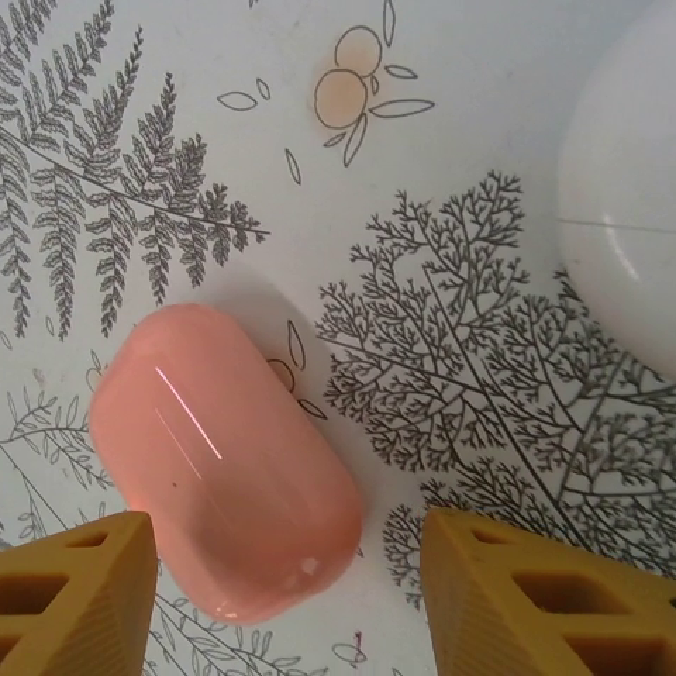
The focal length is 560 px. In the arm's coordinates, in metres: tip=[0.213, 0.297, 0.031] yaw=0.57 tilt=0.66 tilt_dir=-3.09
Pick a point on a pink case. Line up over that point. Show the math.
Pink case: pixel (230, 466)
Going straight down, the gripper lands at: (290, 538)
Error right in the image ≈ -0.012 m
Error up in the image ≈ 0.010 m
Image right, in the arm's axes = (cos(yaw), sin(yaw)) = (cos(0.57), sin(0.57)) = (0.842, 0.540)
Image up, in the arm's axes = (-sin(yaw), cos(yaw)) = (-0.540, 0.842)
Move = error right · image right + error up · image up = -0.012 · (0.842, 0.540) + 0.010 · (-0.540, 0.842) = (-0.016, 0.002) m
New position = tip + move = (0.213, 0.297) + (-0.016, 0.002) = (0.197, 0.299) m
Length of the move = √((-0.016)² + 0.002²) = 0.016 m
Lined up to begin with (within 0.02 m)? 0.016 < 0.02, so yes
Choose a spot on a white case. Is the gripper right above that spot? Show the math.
White case: pixel (665, 197)
Going straight down, the gripper lands at: (290, 538)
Error right in the image ≈ 0.048 m
Error up in the image ≈ 0.053 m
Image right, in the arm's axes = (cos(yaw), sin(yaw)) = (cos(0.57), sin(0.57)) = (0.842, 0.540)
Image up, in the arm's axes = (-sin(yaw), cos(yaw)) = (-0.540, 0.842)
Move = error right · image right + error up · image up = 0.048 · (0.842, 0.540) + 0.053 · (-0.540, 0.842) = (0.012, 0.071) m
New position = tip + move = (0.213, 0.297) + (0.012, 0.071) = (0.225, 0.368) m
Length of the move = √(0.012² + 0.071²) = 0.072 m
Lined up (within 0.02 m)? 0.072 ≥ 0.02, so no
